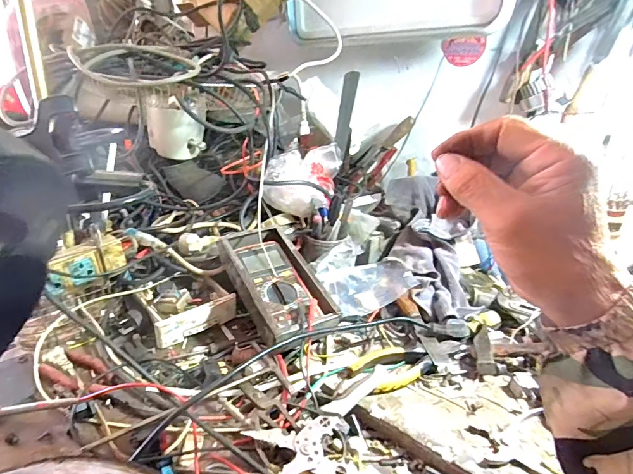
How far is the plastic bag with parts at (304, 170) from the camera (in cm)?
74.9
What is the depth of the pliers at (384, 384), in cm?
47.8
